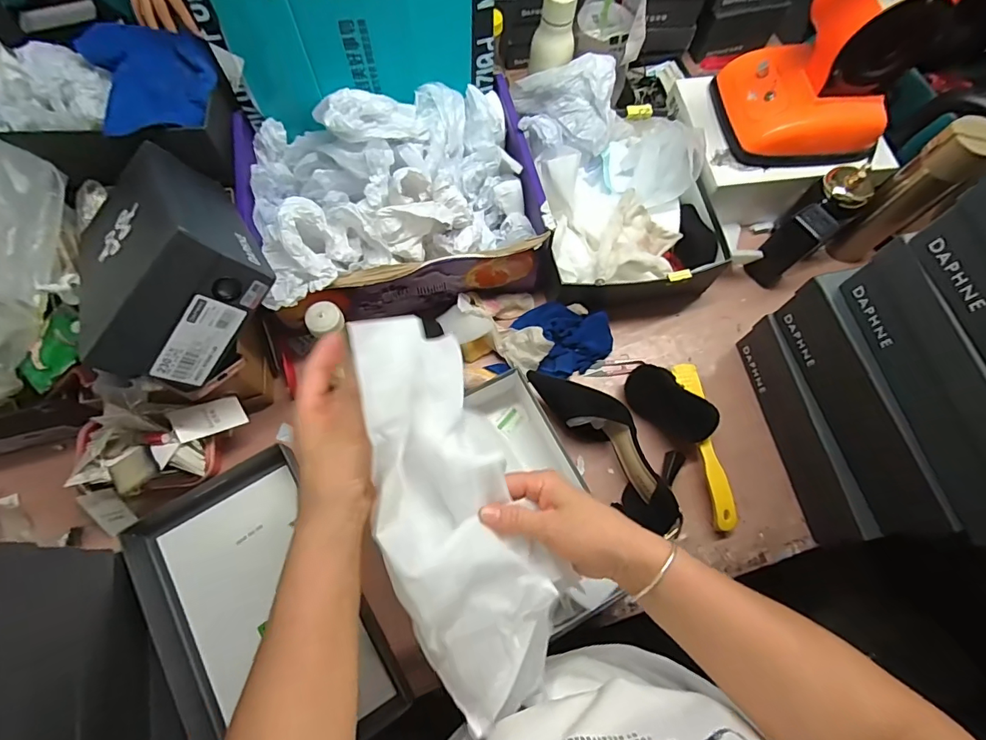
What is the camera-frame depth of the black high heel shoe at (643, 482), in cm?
63.6
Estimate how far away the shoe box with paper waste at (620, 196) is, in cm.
72.3
